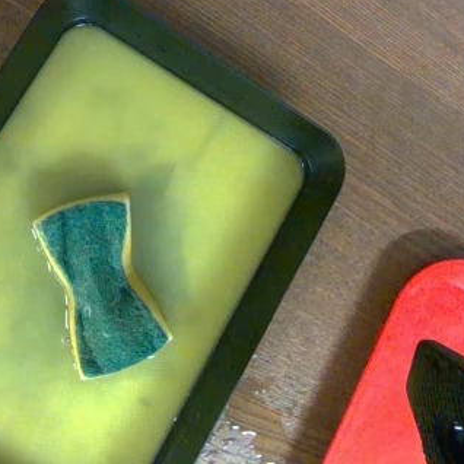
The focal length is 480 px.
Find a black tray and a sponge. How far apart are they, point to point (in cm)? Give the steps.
Black tray: pixel (82, 3), depth ≈ 26.2 cm
Sponge: pixel (117, 327), depth ≈ 24.8 cm
Difference across the image ≈ 17.7 cm
Depth difference = 26.2 - 24.8 = 1.4 cm
Distance = √(difference across the image² + depth difference²) = √(17.7² + 1.4²) = 17.8 cm
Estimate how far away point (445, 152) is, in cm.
32.7
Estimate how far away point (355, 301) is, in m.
0.309
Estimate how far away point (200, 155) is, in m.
0.289
